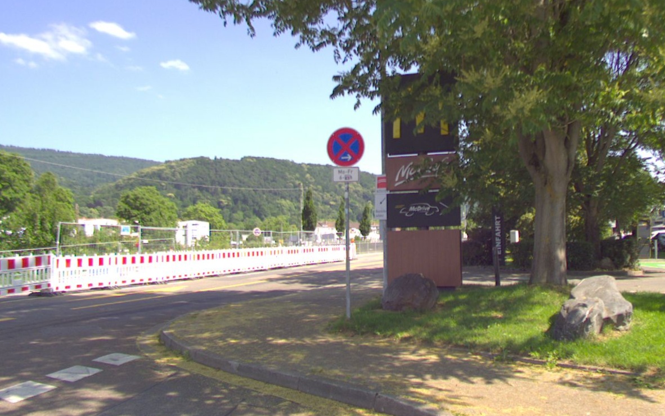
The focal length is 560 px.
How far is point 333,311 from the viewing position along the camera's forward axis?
391 inches

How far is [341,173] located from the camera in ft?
27.9

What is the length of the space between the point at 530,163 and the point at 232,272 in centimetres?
1895

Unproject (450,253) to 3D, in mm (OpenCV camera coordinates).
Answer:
(2294, 842, 10664)

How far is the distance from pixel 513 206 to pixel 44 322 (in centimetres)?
1647

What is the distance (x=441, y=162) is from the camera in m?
10.8

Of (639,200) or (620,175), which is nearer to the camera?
(639,200)

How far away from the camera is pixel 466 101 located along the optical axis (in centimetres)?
827

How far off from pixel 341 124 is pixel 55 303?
357 inches

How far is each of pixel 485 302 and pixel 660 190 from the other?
16145 mm

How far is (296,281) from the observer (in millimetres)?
20915

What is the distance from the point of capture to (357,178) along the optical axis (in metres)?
8.46

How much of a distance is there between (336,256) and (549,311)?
1188 inches

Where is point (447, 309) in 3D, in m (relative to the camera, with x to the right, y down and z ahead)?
(1.74, 1.48, 8.27)

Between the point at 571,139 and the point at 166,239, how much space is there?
38517 mm

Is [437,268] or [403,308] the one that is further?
[437,268]

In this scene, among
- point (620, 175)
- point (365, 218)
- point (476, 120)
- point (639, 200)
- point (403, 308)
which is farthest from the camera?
point (365, 218)

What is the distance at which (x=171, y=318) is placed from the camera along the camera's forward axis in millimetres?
10259

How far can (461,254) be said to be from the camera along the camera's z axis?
35.0 feet

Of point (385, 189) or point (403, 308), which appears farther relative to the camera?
point (385, 189)

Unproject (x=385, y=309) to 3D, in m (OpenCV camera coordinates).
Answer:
(0.86, 1.58, 8.92)

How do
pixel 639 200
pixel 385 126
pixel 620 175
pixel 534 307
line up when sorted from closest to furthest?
pixel 534 307
pixel 385 126
pixel 639 200
pixel 620 175

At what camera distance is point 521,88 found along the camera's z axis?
5.95 metres
